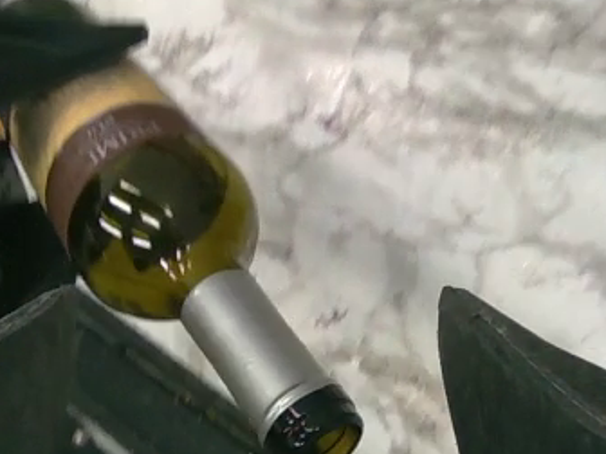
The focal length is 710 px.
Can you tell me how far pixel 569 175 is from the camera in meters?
0.426

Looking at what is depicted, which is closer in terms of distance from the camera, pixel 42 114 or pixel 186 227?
pixel 186 227

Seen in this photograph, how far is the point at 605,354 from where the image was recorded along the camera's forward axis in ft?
1.346

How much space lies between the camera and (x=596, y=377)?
0.095 m

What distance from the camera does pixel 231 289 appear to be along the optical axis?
23.5 cm

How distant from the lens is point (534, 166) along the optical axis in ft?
1.429

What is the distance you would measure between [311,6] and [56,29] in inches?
9.93

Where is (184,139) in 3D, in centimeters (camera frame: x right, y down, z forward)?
(-4.5, -3.3, 26.7)

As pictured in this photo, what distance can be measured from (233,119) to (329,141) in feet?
0.271

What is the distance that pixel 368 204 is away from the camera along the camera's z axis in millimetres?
481

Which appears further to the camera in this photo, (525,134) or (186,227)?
(525,134)

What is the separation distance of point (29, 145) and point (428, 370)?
0.283 meters

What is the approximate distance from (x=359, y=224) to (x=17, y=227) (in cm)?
22.9

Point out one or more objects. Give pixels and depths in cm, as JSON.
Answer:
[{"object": "bottle", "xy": [152, 213], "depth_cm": 24.8}]

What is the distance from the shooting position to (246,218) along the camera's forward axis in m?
0.262

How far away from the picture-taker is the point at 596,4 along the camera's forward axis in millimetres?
427

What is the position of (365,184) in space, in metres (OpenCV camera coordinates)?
(0.042, -0.029, 0.483)

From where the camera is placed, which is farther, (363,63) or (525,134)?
(363,63)
